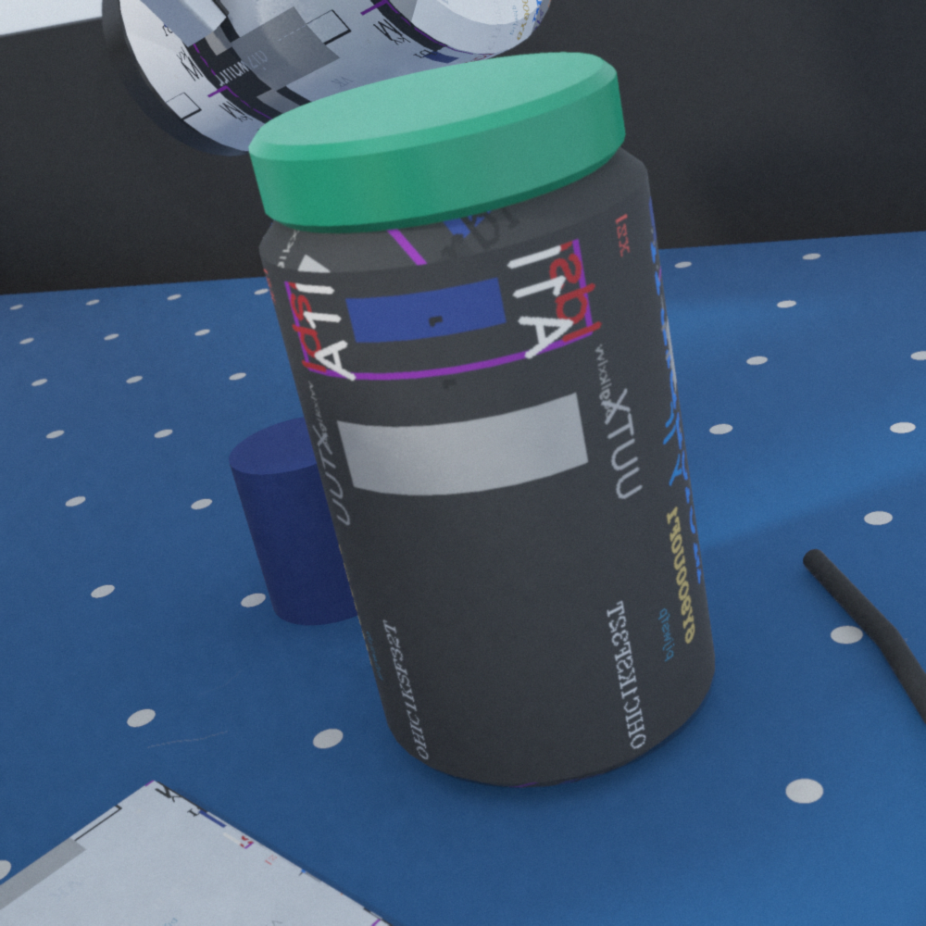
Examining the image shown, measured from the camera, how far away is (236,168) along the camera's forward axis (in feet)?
2.18

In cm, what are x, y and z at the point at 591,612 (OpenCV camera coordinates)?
(2.3, 2.7, 23.9)

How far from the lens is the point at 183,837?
251mm

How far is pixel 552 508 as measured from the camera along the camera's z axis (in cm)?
22.9

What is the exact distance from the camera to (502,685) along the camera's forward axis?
9.62 inches

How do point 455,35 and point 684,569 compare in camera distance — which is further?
point 455,35

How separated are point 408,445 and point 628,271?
48 millimetres

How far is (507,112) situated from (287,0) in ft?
0.58

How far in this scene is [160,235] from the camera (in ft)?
2.31

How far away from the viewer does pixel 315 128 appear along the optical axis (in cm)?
22.6

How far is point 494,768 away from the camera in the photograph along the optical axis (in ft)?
0.83

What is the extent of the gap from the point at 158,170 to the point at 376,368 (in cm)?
50.3

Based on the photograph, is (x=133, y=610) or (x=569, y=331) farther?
(x=133, y=610)

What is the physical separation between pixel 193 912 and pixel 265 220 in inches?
19.23

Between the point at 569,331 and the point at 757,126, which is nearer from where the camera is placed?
the point at 569,331

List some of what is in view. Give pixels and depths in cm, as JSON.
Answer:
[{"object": "jar", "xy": [494, 410], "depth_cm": 22.0}]

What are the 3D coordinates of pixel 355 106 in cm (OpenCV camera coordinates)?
(-2.0, -6.5, 23.9)

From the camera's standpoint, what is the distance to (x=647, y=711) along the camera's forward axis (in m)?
0.25
